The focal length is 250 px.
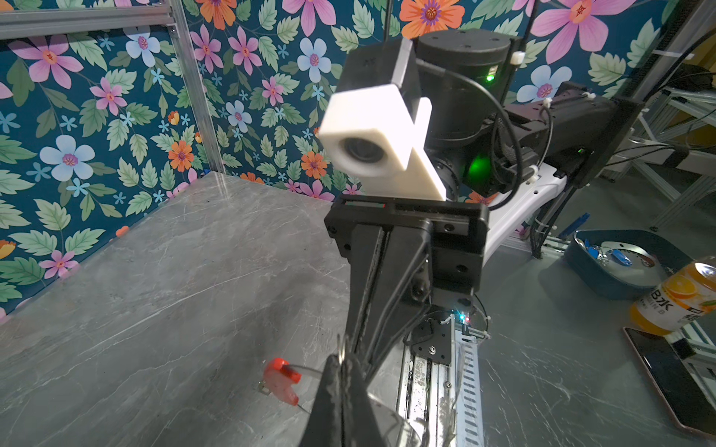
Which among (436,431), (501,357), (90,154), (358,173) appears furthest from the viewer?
(90,154)

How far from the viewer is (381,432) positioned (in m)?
0.065

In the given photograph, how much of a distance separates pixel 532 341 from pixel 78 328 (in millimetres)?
846

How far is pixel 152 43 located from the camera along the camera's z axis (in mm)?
618

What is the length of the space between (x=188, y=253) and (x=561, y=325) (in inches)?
32.37

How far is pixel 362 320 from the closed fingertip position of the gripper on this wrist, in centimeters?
3.9

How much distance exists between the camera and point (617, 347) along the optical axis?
1.577ft

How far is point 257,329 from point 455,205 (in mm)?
441

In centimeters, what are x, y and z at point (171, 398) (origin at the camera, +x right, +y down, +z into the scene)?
(-26.5, 25.0, 38.7)

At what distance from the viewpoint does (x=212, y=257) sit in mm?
585

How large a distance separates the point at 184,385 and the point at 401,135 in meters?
0.491

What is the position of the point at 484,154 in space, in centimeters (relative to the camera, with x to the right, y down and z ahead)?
(12.4, -5.9, 21.9)

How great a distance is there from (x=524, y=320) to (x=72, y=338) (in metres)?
0.850

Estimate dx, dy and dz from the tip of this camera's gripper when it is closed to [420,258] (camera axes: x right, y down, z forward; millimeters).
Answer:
(43, -34, 43)

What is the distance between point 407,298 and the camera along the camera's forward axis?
163mm

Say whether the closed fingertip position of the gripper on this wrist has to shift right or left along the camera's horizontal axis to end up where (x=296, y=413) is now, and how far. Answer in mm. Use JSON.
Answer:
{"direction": "left", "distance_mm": 71}

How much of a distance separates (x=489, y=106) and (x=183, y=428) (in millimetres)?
520

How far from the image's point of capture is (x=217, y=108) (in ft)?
2.540

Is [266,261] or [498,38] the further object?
[266,261]

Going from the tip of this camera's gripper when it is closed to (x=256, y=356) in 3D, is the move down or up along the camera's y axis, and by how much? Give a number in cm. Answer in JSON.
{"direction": "down", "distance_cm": 16.2}

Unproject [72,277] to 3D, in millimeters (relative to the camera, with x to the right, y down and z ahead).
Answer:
(-572, 101, 526)

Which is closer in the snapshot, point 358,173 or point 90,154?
point 358,173

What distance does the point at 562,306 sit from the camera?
53.6 cm

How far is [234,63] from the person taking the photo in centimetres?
67.2

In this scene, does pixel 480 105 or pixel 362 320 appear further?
pixel 480 105

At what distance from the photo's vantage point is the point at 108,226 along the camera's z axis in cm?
61.4

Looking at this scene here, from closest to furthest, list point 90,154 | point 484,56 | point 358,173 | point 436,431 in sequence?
point 358,173, point 484,56, point 436,431, point 90,154
